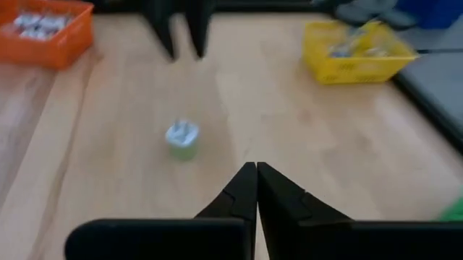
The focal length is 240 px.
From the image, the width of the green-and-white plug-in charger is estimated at 0.033 meters.
